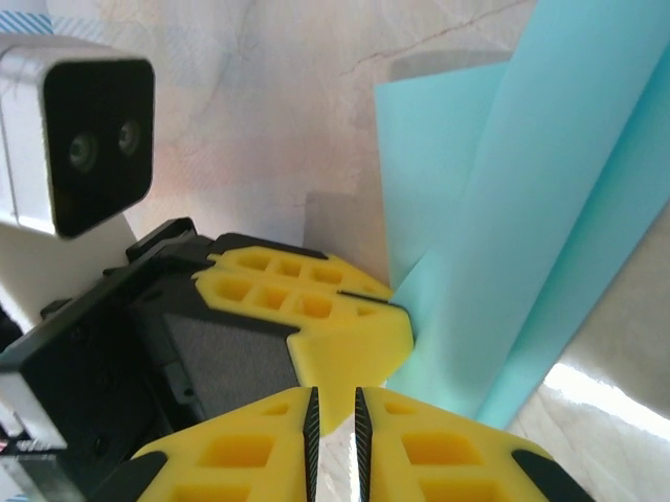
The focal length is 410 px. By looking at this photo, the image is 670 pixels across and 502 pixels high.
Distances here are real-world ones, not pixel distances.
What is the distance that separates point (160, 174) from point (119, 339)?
0.21m

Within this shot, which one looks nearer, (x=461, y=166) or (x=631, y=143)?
(x=631, y=143)

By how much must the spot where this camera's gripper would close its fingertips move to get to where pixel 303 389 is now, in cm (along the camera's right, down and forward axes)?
(-0.7, -0.6, -0.7)

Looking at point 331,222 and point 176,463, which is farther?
point 331,222

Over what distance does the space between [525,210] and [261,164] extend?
4.75 inches

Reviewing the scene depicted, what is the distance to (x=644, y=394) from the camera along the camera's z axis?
0.273 ft

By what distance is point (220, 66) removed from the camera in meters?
0.19

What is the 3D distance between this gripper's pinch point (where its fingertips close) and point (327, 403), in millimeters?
18

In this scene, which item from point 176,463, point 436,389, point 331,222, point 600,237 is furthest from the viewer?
point 331,222

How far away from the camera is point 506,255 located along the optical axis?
0.10m

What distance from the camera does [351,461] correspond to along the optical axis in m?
0.18

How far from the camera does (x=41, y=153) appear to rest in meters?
0.09

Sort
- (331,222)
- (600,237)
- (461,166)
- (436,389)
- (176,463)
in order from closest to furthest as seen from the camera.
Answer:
(176,463) < (600,237) < (461,166) < (436,389) < (331,222)

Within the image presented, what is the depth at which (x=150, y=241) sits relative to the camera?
155 mm

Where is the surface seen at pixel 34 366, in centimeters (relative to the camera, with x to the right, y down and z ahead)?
(-6.6, 2.6, 9.1)

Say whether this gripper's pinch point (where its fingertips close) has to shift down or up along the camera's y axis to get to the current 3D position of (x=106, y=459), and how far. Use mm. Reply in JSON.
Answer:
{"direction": "down", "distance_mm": 20}

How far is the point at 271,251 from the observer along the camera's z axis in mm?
141

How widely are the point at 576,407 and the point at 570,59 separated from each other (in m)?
0.08

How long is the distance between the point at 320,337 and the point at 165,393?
0.05 meters

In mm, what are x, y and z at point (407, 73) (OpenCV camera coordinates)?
(21, -48, 110)

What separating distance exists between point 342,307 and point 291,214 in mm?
66

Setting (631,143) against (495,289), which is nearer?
(631,143)

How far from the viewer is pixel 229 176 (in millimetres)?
208

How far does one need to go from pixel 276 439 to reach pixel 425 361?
0.07 m

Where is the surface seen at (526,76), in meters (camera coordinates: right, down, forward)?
(0.040, -0.036, 0.084)

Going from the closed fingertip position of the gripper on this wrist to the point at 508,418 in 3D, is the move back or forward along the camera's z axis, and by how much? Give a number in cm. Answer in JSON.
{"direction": "forward", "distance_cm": 1.7}

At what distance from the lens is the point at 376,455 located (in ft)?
0.21
